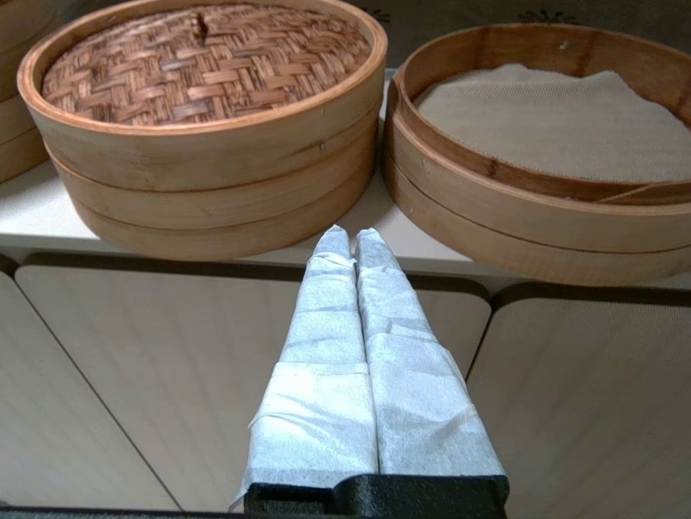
### Depth check: which is nearer the camera, the bamboo steamer lid at [204, 60] or the spot at pixel [202, 415]?
bamboo steamer lid at [204, 60]

### Say the depth of the spot at pixel [179, 63]. Answer in cm. Digits only.
33.7

### Could you work out the distance between the spot at pixel [664, 231] and the bamboo steamer lid at [204, 60], in cm? Digits only.
32.6

### Need depth of the spot at pixel [218, 259] from the camera. Answer in cm. Digits only.
34.9

### I want to know how far the spot at pixel [447, 247] is from the camera. Answer in cm. Digits only.
34.5

### Which sits further from the lens, the spot at pixel [83, 239] or the spot at pixel [182, 446]?
spot at pixel [182, 446]

